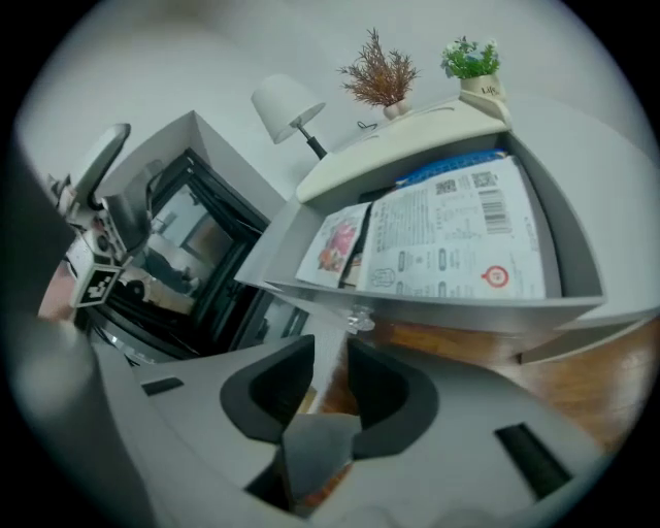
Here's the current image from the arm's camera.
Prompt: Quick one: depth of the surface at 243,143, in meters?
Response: ~0.525 meters

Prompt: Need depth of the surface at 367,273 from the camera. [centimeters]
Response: ~11.8 centimeters

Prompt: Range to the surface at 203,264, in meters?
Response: ~1.182 meters

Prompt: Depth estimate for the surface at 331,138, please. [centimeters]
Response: ~89.3 centimeters

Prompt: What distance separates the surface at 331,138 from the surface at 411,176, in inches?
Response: ~42.6 inches

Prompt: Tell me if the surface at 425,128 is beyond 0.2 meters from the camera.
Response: nope

